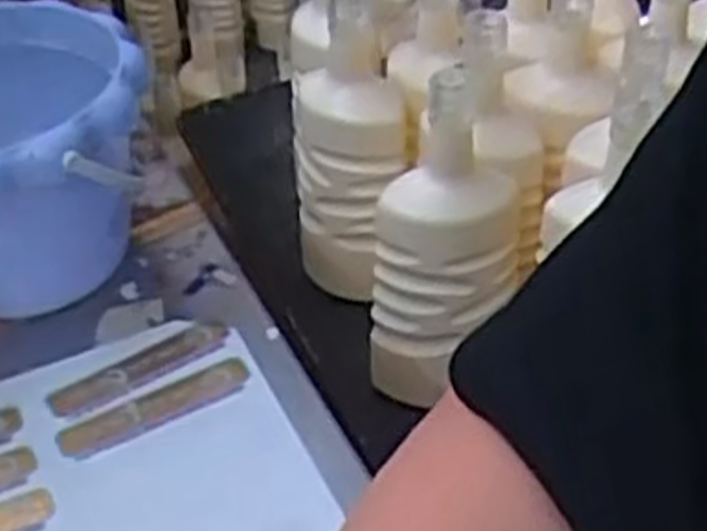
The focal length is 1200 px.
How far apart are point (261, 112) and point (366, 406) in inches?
18.77

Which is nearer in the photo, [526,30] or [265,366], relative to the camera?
[265,366]

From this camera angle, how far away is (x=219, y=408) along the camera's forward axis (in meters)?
0.558

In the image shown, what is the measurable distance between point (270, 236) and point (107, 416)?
0.585 m

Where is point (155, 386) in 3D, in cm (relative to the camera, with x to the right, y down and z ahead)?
(-9.5, 5.8, 57.0)

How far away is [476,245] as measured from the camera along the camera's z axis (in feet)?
2.659

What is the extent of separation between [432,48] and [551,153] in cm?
14.2

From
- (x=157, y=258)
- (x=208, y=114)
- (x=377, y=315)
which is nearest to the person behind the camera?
(x=157, y=258)

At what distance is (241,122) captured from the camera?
127.8cm

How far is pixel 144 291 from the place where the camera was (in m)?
0.622

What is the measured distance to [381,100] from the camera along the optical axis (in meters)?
0.940

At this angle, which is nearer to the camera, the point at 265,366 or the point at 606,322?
the point at 606,322

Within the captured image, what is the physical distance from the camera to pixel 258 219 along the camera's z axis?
1130mm

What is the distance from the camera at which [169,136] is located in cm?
147.3

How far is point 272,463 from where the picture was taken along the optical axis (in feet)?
1.741

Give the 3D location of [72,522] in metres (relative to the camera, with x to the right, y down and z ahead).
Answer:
(-0.120, 0.110, 0.507)

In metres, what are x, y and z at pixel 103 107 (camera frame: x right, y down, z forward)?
(-0.115, -0.073, 0.555)

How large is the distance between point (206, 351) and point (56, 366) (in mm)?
74

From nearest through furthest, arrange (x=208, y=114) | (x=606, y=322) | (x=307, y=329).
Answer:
(x=606, y=322) → (x=307, y=329) → (x=208, y=114)

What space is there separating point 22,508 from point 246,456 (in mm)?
100

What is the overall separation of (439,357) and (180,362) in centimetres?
32.1

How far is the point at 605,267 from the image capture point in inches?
14.55

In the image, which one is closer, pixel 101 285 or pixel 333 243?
pixel 101 285
